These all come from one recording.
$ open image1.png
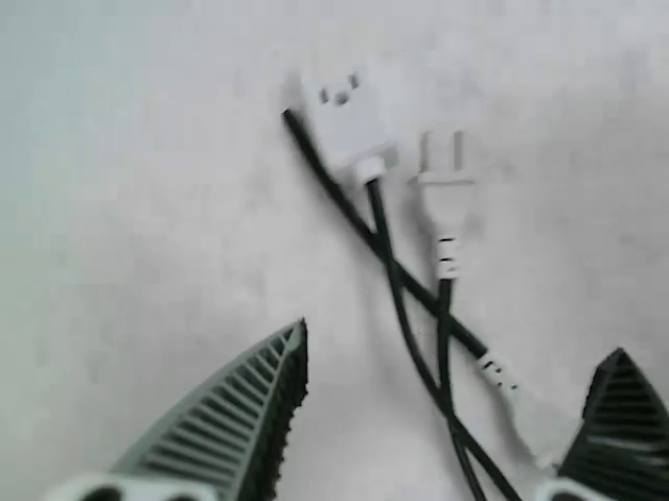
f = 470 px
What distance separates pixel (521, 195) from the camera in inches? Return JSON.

{"estimate_in": 6.1}

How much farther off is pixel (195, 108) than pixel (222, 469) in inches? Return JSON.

{"estimate_in": 4.0}

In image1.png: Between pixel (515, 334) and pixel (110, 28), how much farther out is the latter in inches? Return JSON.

{"estimate_in": 1.8}

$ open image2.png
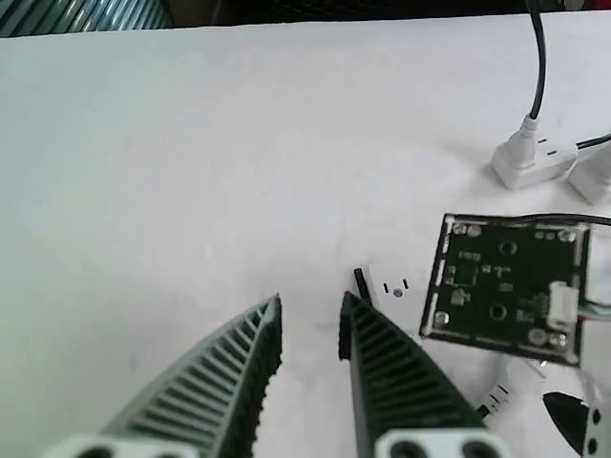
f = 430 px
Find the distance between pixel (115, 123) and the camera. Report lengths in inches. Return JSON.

{"estimate_in": 13.2}

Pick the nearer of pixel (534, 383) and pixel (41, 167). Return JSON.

{"estimate": "pixel (534, 383)"}

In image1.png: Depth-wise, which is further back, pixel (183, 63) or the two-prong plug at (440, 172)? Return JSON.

{"estimate": "pixel (183, 63)"}

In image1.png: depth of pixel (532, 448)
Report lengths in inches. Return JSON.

{"estimate_in": 5.6}

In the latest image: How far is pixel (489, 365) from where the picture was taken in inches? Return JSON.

{"estimate_in": 9.1}

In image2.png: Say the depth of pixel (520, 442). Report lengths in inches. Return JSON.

{"estimate_in": 8.5}

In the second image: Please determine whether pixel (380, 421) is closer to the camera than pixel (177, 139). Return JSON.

{"estimate": true}

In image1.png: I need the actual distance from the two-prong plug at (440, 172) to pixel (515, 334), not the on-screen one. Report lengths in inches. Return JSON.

{"estimate_in": 2.2}

